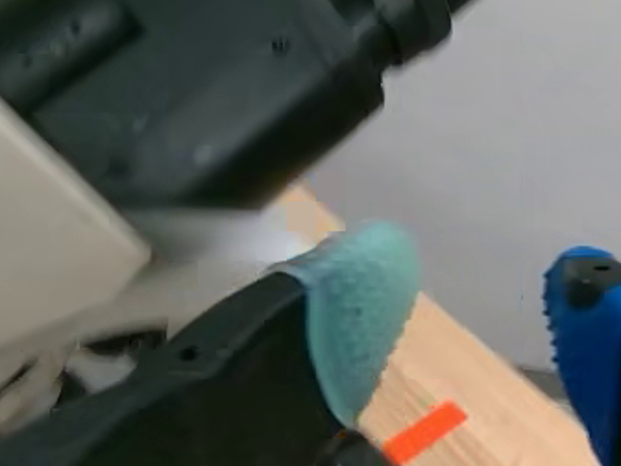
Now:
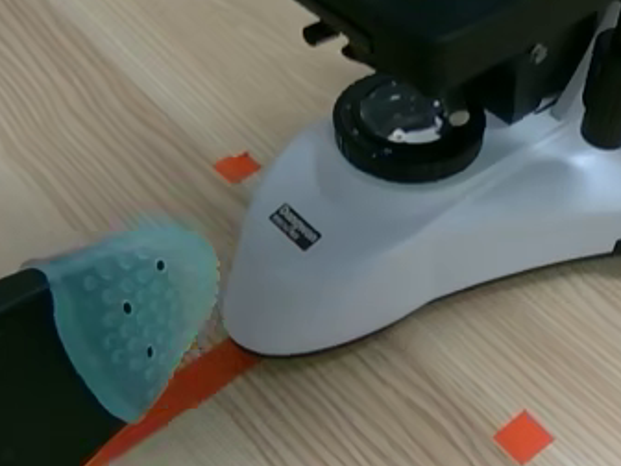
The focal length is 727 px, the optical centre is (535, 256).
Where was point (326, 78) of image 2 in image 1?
out of view
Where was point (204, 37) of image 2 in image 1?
out of view
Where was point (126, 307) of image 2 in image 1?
on the gripper
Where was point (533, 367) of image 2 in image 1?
out of view
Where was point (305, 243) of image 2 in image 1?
out of view
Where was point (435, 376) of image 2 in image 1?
out of view
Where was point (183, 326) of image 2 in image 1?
on the gripper
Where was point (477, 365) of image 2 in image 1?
out of view
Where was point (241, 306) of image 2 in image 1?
out of view
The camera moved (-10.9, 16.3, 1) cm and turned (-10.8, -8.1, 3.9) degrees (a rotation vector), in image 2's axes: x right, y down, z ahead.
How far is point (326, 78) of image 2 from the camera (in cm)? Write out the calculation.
In image 1: out of view, so can't triangulate
Estimated depth ≈ 44.8 cm
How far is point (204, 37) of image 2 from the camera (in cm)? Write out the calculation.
In image 1: out of view, so can't triangulate
Estimated depth ≈ 45.9 cm
